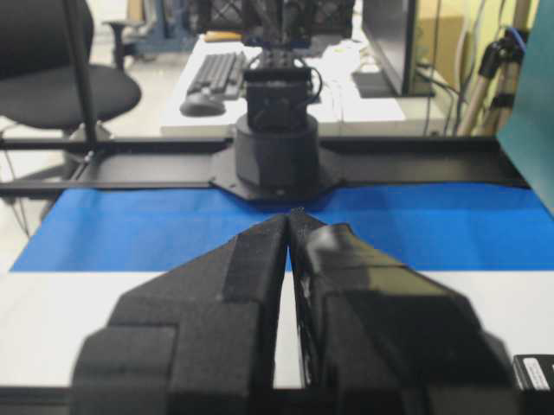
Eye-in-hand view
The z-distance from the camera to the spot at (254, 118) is 75.6 cm.
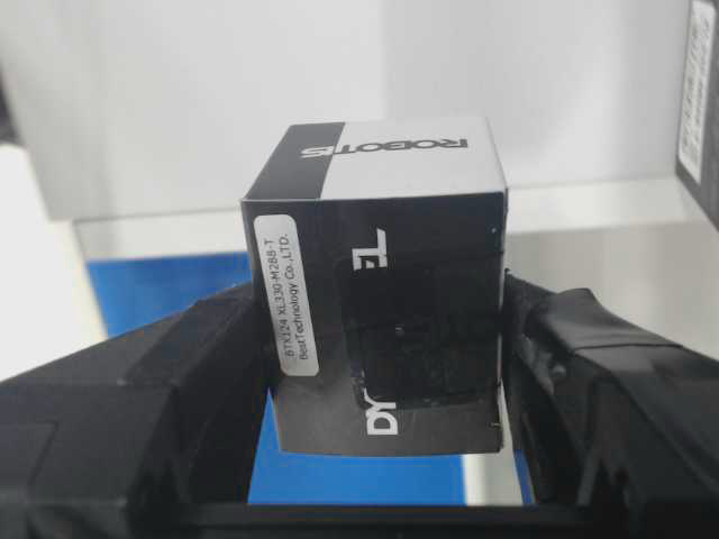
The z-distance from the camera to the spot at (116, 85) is 24.5 cm.
